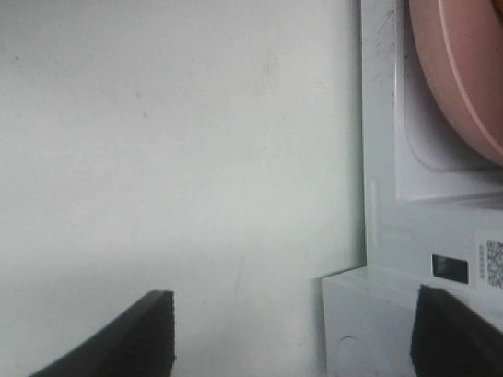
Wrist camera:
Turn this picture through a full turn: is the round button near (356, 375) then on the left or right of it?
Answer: Right
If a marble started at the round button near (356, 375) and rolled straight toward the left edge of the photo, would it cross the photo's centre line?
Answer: Yes
